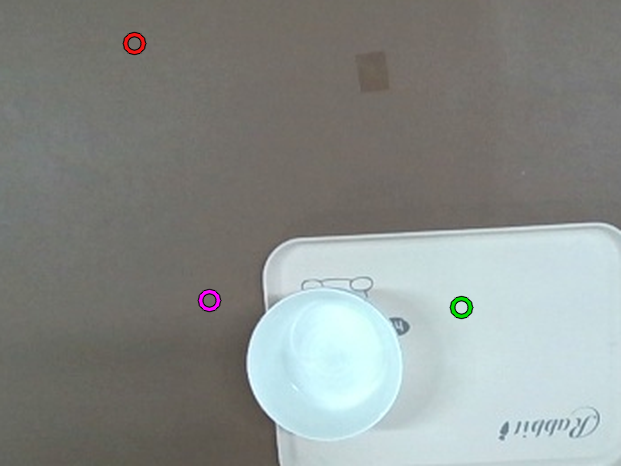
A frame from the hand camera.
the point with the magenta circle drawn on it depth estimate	0.596 metres
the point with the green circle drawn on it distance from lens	0.562 metres
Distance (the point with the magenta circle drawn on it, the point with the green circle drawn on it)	0.211 metres
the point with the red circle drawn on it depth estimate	0.598 metres
